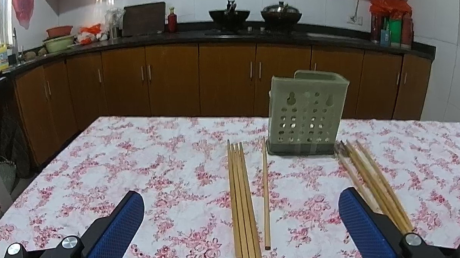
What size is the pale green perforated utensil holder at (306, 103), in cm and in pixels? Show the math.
True size ≈ 15.6 cm
Opposite edges: (306, 155), (310, 71)
Size in pixels = sqrt((310 - 306)^2 + (155 - 71)^2) = 84 px
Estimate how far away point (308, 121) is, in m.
0.40
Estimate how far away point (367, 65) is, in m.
1.52
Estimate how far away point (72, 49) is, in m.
1.51
